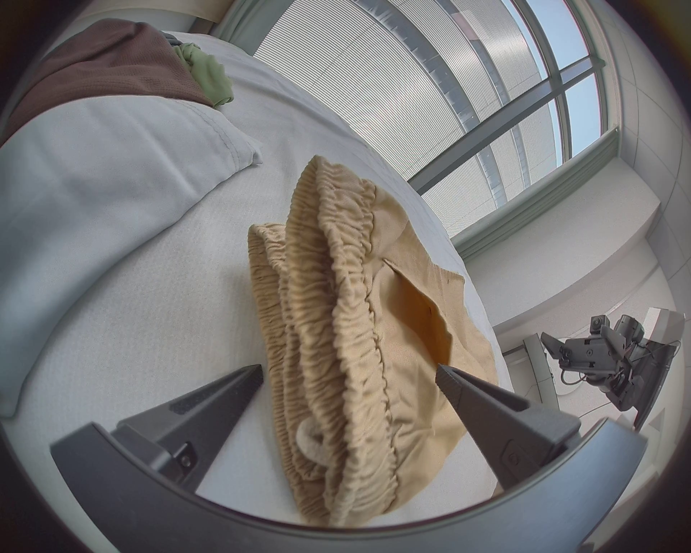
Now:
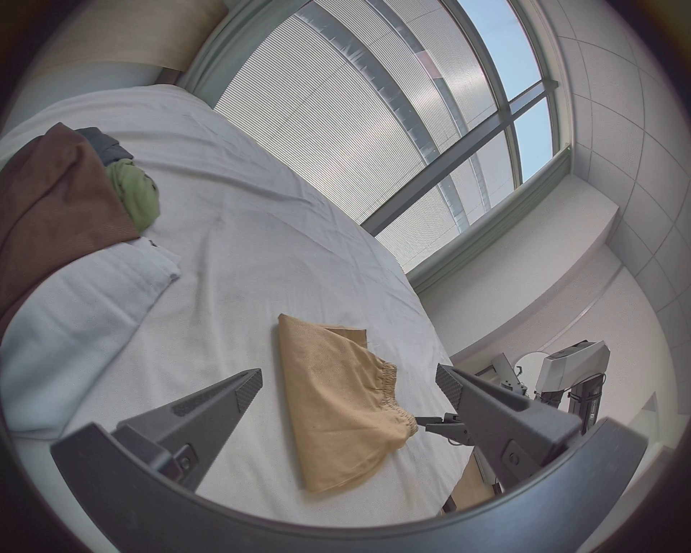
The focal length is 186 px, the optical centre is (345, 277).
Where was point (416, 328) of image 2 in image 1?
[470, 289]
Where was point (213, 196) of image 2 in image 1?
[280, 110]
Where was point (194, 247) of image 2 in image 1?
[272, 142]
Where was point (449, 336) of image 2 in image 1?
[487, 308]
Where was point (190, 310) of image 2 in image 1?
[278, 199]
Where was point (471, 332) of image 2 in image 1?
[509, 306]
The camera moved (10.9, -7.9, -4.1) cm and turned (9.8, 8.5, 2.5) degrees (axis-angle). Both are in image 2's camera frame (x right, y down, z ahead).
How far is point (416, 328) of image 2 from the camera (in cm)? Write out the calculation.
Same point in image 1: (470, 289)
Lens distortion: too large to triangulate
Estimated depth ≈ 83.3 cm
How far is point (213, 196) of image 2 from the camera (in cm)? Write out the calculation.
Same point in image 1: (280, 110)
Lens distortion: too large to triangulate
Estimated depth ≈ 32.2 cm
